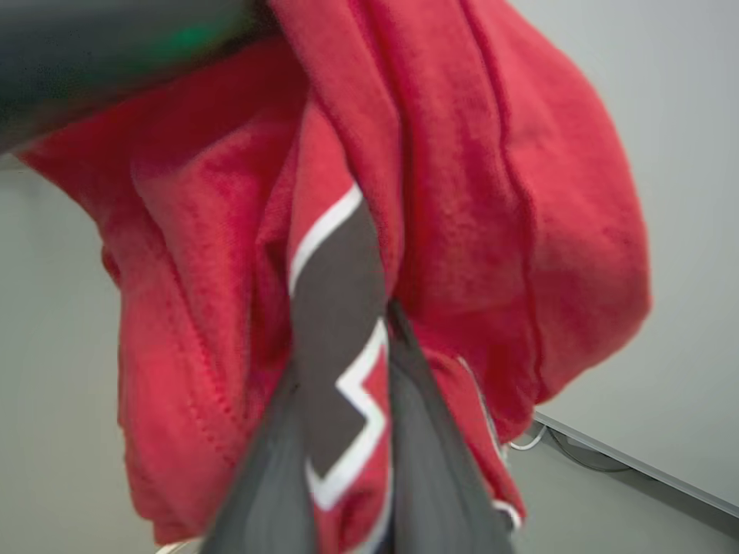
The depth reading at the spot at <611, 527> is 61.6 centimeters.
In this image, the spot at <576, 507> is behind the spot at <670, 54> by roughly 20.4 centimeters.
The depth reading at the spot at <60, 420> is 54.7 centimeters.
